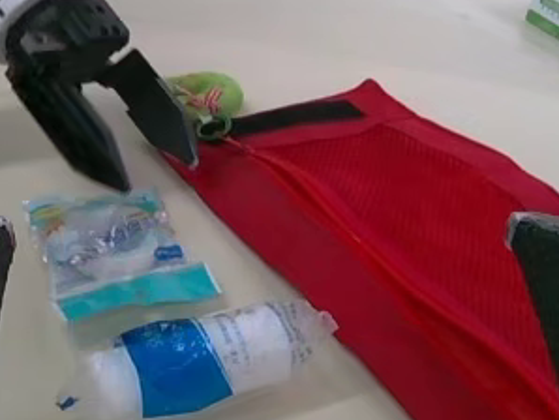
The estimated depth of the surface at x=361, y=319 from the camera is 33.1 cm.
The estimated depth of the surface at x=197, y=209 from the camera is 39.4 cm.
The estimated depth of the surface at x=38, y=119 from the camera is 36.8 cm.
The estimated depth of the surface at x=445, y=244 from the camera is 37.6 cm.
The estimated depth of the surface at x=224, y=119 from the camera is 45.3 cm.
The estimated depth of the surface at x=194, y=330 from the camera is 28.3 cm.
